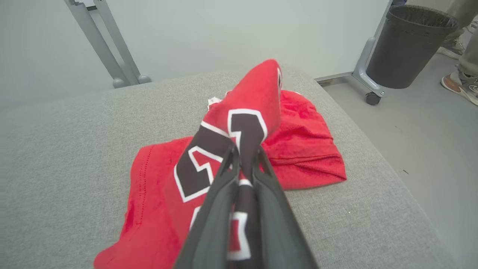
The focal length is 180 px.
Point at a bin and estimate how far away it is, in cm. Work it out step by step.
Position in the image: (414, 45)
Edge pixels: (379, 36), (432, 56)
Apparent size = √((432 - 379)² + (56 - 36)²) = 57 px
Actual size ≈ 24.3 cm
Depth = focal length · actual size / apparent size = 180 · 24.3 / 57 = 76.7 cm
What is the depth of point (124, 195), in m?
0.211
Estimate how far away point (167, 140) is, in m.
0.262
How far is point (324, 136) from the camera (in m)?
0.232
